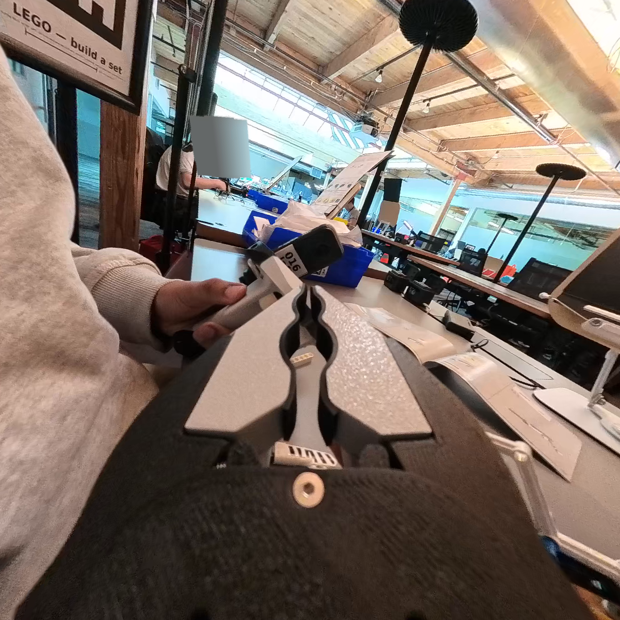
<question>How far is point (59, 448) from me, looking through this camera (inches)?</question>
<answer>I'd say 4.5 inches.</answer>
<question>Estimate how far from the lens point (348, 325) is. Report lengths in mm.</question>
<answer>101 millimetres.</answer>
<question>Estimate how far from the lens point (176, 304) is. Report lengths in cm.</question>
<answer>Roughly 22.1 centimetres from the viewpoint.</answer>
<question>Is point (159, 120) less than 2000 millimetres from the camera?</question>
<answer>no</answer>
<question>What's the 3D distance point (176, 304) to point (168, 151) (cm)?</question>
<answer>Estimated: 216.2 centimetres.</answer>
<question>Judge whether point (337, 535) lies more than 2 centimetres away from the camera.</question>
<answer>yes</answer>
